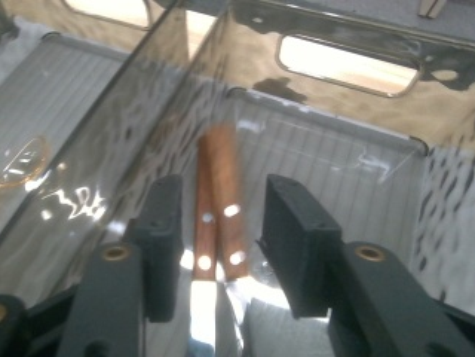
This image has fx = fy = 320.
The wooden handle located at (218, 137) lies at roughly 22.3 cm from the camera.
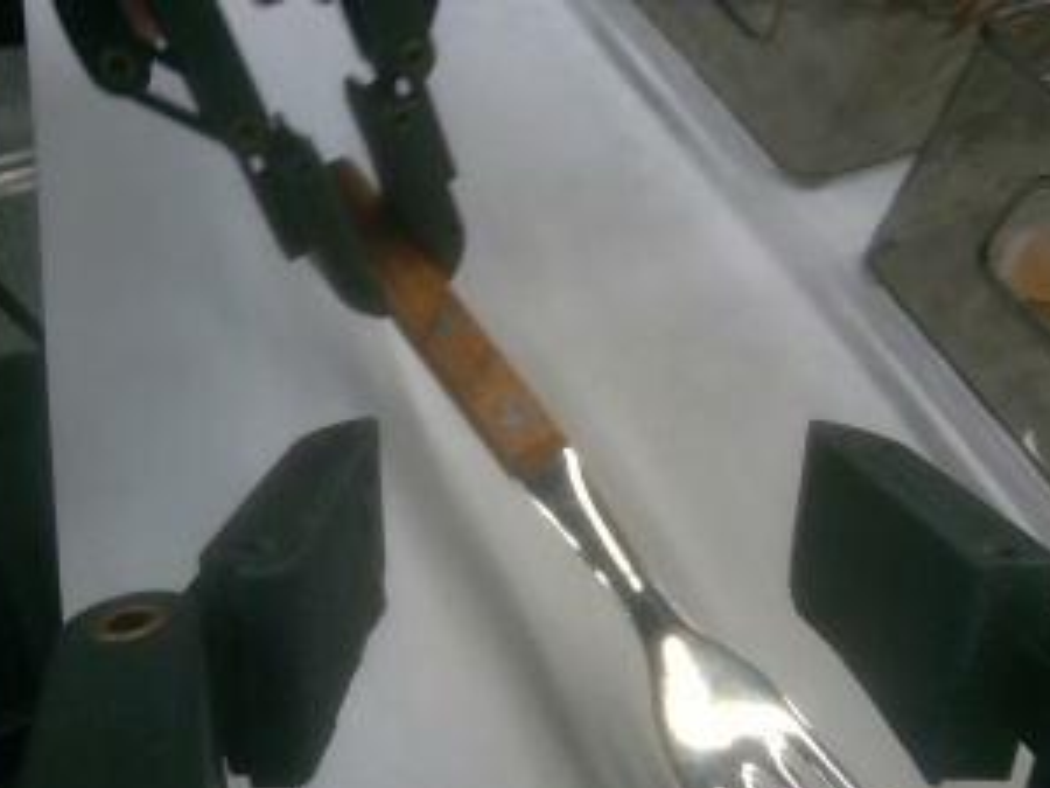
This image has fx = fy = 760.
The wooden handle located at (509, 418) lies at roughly 14.7 cm from the camera.
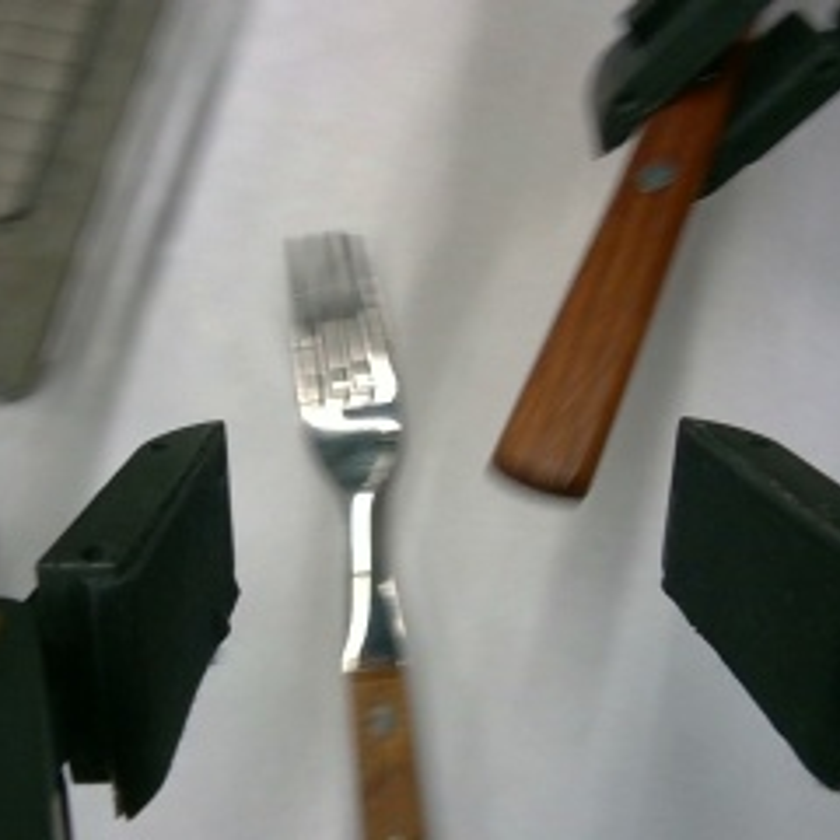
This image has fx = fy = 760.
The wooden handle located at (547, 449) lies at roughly 12.3 cm from the camera.
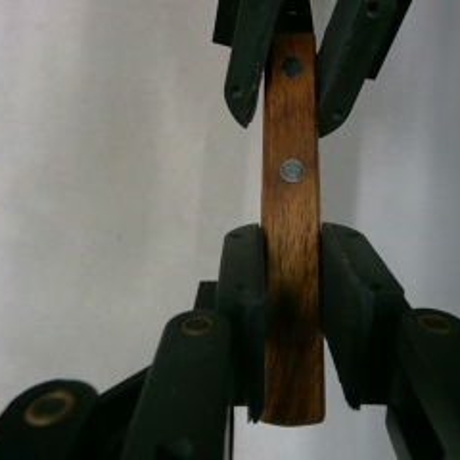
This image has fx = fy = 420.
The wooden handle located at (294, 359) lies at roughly 8.4 cm from the camera.
